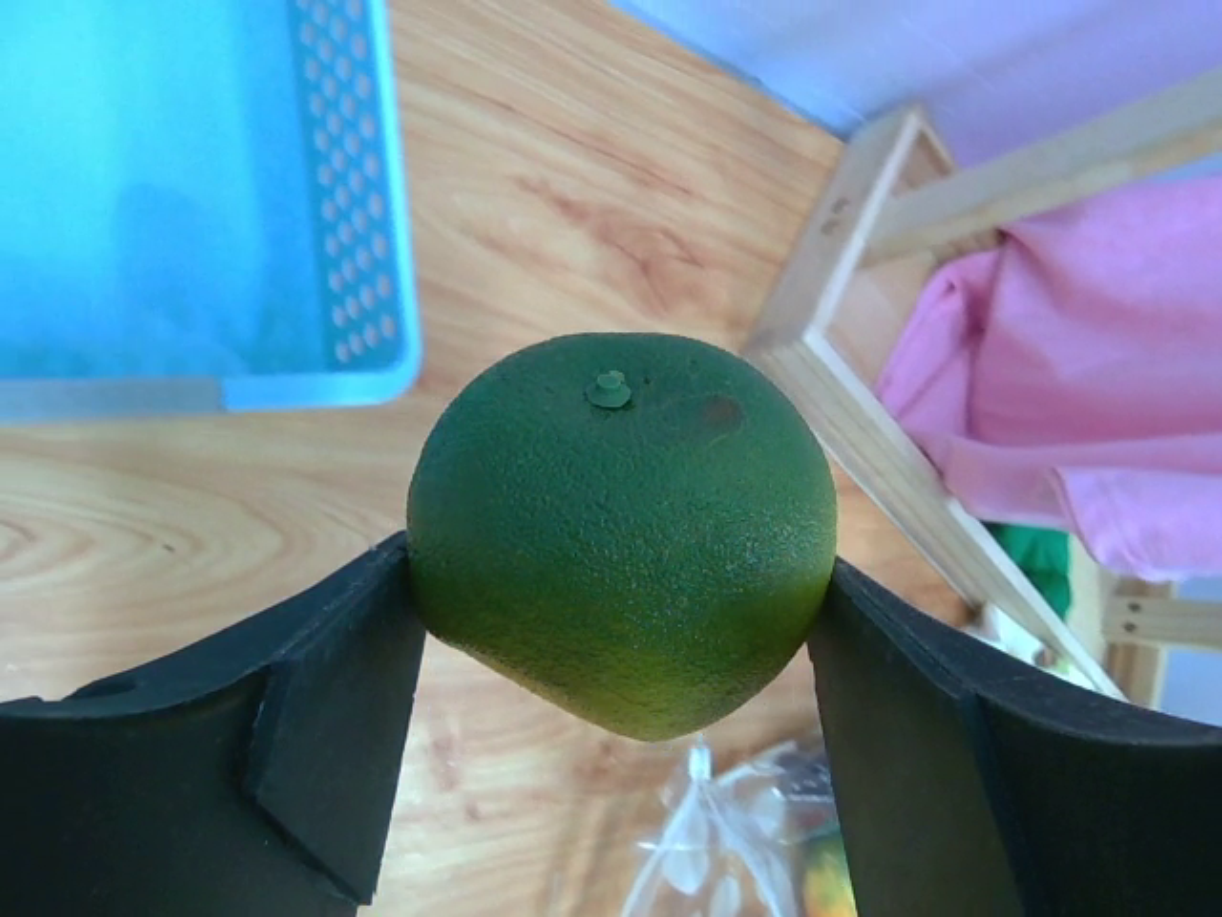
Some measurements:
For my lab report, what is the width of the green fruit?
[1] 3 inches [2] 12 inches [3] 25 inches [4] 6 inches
1
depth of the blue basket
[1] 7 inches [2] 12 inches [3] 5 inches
2
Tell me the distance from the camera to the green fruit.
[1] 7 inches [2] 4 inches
2
